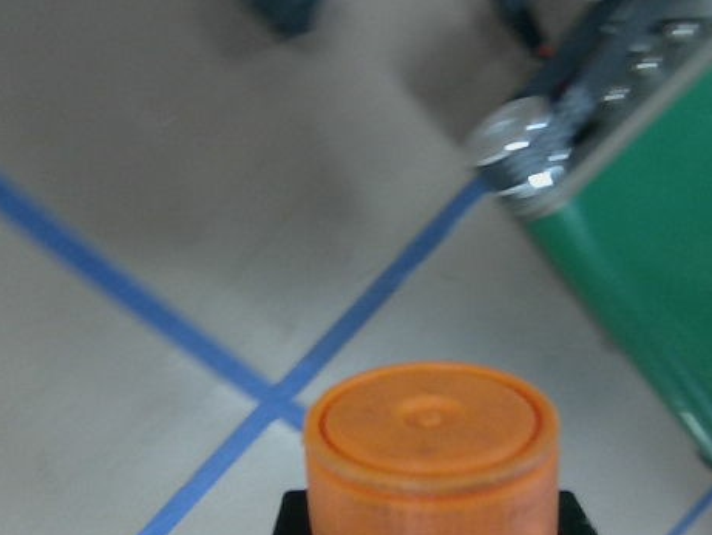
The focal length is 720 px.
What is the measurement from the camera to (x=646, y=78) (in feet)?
0.723

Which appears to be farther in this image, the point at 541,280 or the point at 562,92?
the point at 541,280

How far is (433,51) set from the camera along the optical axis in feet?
0.864

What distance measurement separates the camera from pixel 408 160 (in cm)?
27.3

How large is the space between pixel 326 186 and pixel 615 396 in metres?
0.182

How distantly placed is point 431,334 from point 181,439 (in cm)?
10.9

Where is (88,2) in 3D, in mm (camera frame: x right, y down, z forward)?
(-83, -82, 225)

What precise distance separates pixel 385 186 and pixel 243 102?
6.2 centimetres

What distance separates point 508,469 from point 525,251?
0.640 feet

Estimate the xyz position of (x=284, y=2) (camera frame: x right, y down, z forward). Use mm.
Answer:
(-23, -84, 229)

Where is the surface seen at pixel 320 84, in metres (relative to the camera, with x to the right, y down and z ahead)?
(-0.013, -0.065, 0.255)

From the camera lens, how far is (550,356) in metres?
0.324

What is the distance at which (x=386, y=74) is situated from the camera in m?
0.261

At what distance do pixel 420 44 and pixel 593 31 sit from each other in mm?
63

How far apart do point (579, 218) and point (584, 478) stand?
188 mm

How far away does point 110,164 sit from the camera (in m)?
0.242

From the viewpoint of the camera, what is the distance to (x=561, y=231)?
0.220 m

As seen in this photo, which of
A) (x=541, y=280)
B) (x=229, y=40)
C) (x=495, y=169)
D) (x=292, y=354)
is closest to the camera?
(x=495, y=169)

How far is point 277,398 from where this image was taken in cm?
28.8

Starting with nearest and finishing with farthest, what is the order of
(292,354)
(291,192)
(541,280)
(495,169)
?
1. (495,169)
2. (291,192)
3. (292,354)
4. (541,280)

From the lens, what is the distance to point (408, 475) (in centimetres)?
11.5

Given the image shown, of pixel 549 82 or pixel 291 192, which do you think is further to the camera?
pixel 291 192

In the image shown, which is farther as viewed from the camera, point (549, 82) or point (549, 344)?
point (549, 344)
